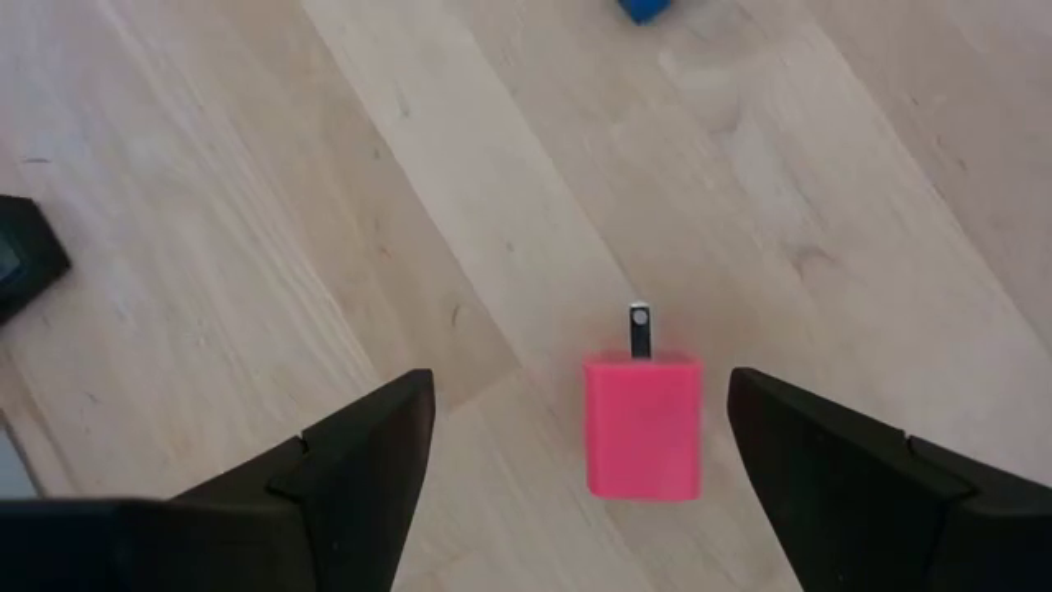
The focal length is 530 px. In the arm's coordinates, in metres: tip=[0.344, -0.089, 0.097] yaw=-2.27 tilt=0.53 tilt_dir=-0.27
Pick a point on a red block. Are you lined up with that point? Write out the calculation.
Red block: pixel (643, 430)
Going straight down, the gripper lands at: (600, 380)
Offset right in the image ≈ 0.012 m
Offset up in the image ≈ -0.014 m
Image right, in the arm's axes = (cos(yaw), sin(yaw)) = (cos(-2.27), sin(-2.27)) = (-0.644, -0.765)
Image up, in the arm's axes = (-sin(yaw), cos(yaw)) = (0.765, -0.644)
Move = offset right · image right + offset up · image up = 0.012 · (-0.644, -0.765) + (-0.014) · (0.765, -0.644) = (-0.018, 0.000) m
Goal = tip + move = (0.344, -0.089) + (-0.018, 0.000) = (0.326, -0.089) m
Distance to move = √((-0.018)² + 0.000²) = 0.018 m
Lined up (within 0.02 m)? 0.018 < 0.02, so yes
